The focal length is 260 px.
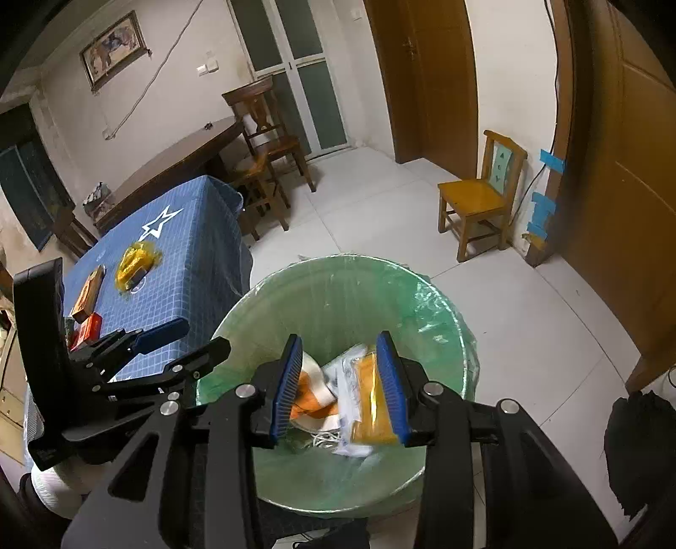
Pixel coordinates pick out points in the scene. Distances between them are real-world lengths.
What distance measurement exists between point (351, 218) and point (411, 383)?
1473 mm

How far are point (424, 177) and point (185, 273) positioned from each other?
5.523 ft

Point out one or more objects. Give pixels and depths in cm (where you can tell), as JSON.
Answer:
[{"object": "red box", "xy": [91, 330]}, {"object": "yellow wrapper", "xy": [135, 262], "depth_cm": 33.1}, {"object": "orange-brown box", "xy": [87, 294]}]

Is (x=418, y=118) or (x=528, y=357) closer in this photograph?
(x=528, y=357)

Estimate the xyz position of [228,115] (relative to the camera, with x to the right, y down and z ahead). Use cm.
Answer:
(-91.5, -134.0, 166.5)

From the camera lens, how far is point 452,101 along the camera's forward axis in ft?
3.792

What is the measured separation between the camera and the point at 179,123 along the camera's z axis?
1539 millimetres

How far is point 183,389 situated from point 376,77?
80.93 inches

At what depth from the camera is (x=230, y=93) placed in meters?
1.460

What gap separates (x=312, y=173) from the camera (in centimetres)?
205.4

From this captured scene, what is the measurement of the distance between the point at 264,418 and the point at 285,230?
61.28 inches

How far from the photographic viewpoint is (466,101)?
1056mm

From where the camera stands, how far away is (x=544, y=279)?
2.937ft

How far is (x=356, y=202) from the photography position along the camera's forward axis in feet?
5.247

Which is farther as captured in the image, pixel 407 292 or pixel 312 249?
pixel 312 249

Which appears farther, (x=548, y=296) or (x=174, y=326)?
(x=548, y=296)

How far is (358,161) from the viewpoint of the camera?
203.2 cm

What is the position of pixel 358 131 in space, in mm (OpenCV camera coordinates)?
(164, -1379, 2148)
